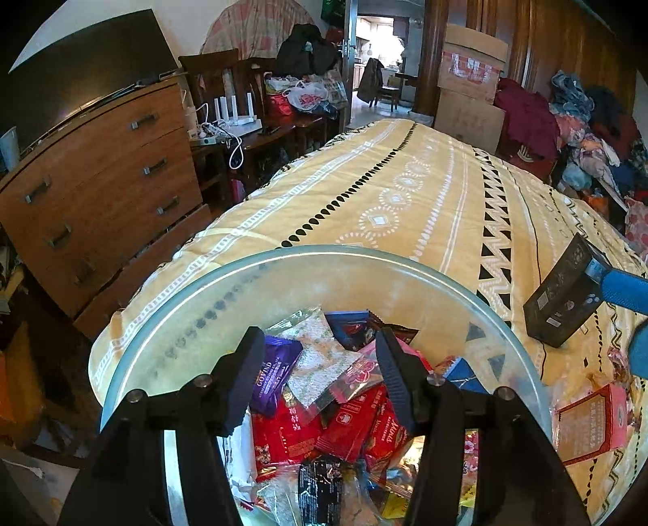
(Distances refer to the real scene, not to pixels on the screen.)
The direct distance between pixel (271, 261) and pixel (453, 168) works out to 29 inches.
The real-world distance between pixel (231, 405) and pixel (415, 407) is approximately 2 inches.
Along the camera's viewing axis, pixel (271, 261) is 9 inches out.
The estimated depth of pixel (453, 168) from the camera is 27 inches.
